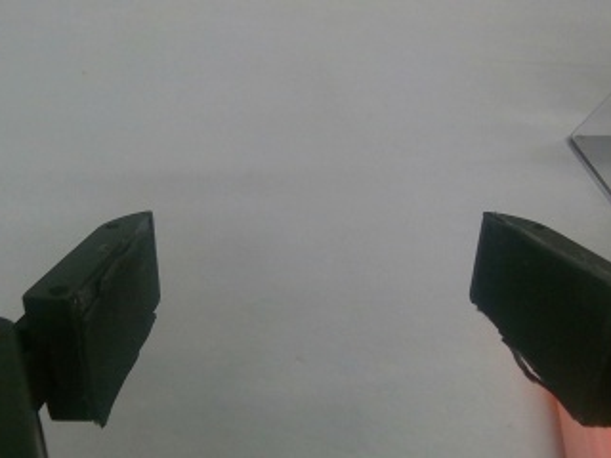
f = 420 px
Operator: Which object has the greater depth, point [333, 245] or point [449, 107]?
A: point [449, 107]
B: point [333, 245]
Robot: A
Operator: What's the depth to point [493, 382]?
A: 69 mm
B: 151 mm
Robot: B
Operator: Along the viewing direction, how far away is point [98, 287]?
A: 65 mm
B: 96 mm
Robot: A
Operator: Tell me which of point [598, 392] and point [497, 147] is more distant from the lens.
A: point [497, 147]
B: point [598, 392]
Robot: A
